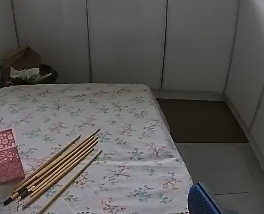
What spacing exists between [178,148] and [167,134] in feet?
1.42

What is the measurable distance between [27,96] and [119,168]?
1.536 ft

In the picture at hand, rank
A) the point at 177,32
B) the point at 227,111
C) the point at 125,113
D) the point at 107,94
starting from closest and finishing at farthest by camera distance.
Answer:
the point at 125,113 → the point at 107,94 → the point at 177,32 → the point at 227,111

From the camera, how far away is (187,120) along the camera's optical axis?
126.4 cm

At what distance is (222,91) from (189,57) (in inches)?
12.24

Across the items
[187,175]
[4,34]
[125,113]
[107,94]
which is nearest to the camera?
[187,175]

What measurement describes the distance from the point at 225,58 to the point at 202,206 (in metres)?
1.30

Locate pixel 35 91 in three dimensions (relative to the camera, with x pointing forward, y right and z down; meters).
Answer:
(0.829, -0.357, -0.061)

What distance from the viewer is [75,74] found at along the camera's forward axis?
1.29m

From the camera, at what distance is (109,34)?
1.18 m

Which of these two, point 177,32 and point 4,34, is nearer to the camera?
point 4,34

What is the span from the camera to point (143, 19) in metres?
1.14

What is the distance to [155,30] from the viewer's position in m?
1.17

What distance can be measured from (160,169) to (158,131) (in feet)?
0.48

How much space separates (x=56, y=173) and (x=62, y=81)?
87.5 cm

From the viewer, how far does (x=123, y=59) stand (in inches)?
49.33

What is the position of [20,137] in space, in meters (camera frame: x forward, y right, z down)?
(0.613, -0.314, 0.084)

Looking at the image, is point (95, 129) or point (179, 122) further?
point (179, 122)

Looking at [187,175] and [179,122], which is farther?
[179,122]

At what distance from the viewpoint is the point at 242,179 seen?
3.017 feet

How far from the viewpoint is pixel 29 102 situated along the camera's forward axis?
767 mm

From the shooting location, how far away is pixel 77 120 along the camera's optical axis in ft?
2.30

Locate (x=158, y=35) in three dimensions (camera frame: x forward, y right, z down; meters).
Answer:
(1.190, 0.147, -0.368)
